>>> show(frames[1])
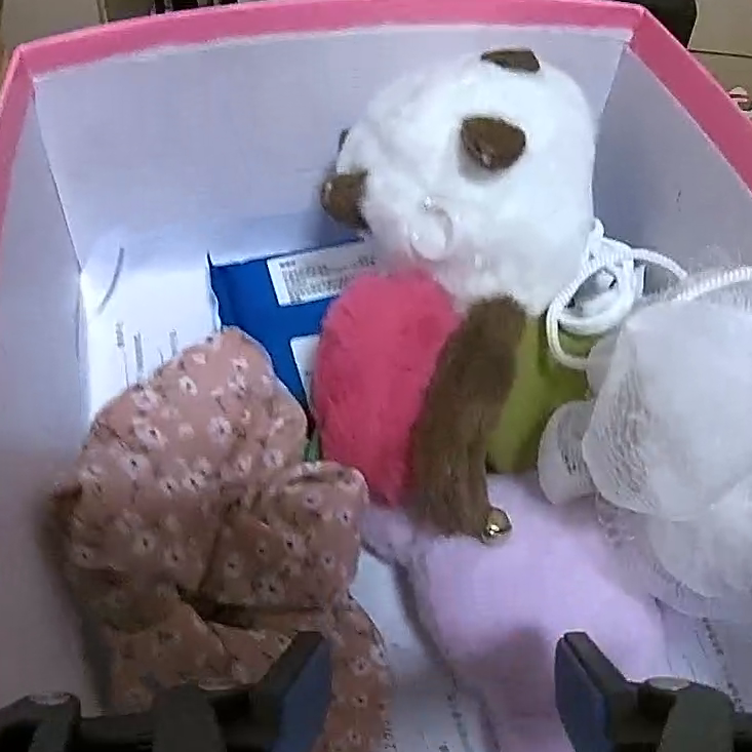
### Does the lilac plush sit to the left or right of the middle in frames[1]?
right

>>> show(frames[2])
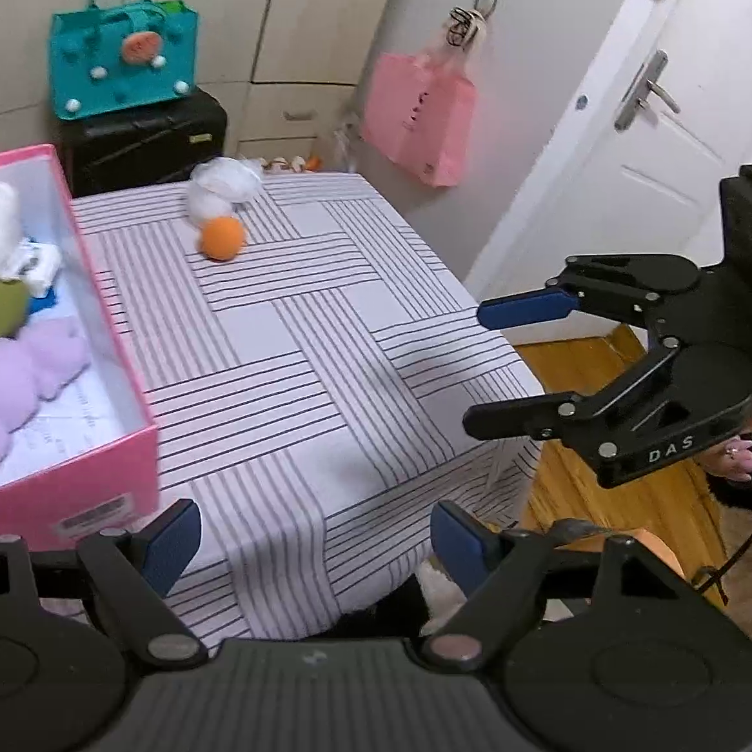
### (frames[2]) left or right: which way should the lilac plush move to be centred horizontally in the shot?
right

